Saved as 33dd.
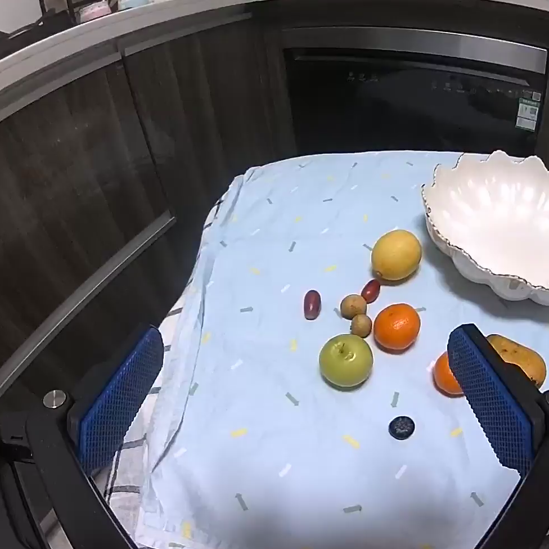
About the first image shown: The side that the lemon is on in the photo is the right.
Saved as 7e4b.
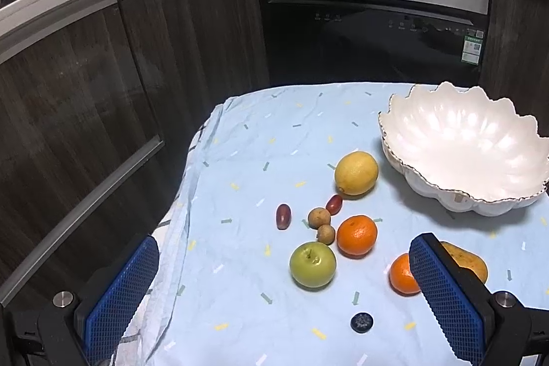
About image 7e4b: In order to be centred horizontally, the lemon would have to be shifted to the left.
